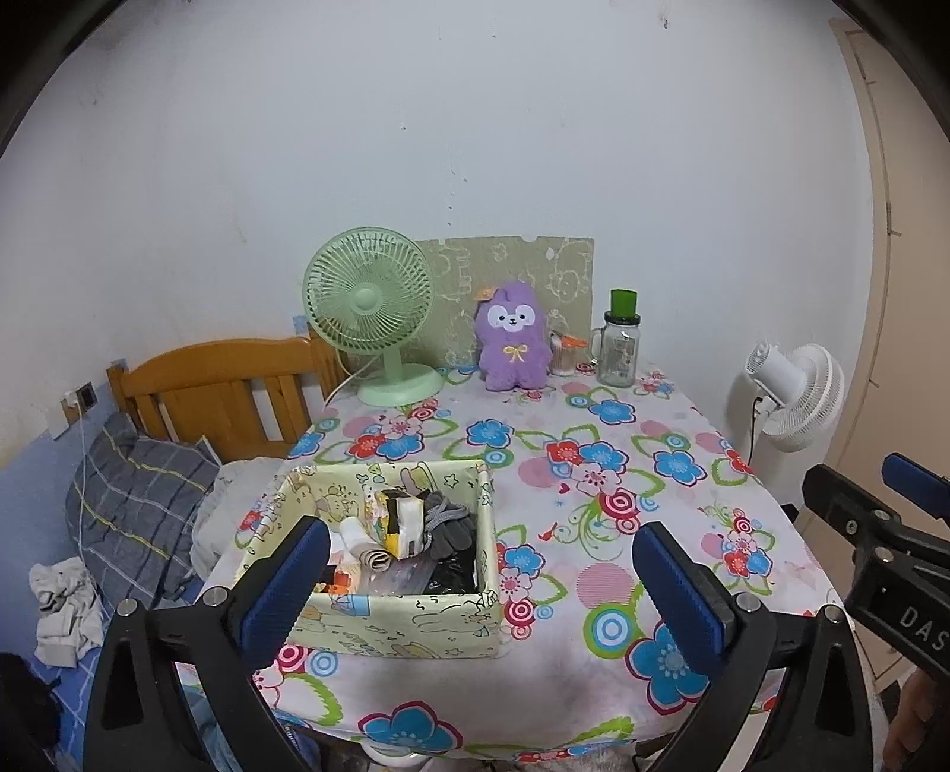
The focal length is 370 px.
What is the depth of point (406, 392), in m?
0.683
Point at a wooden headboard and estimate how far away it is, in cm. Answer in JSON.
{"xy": [202, 384], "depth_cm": 80.8}
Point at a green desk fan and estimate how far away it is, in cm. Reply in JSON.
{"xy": [367, 282], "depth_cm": 51.9}
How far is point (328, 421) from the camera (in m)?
0.630
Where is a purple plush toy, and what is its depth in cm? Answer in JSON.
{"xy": [509, 322], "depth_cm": 68.6}
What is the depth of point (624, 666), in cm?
23.2
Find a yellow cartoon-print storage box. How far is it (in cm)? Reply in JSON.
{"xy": [377, 625], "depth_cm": 21.8}
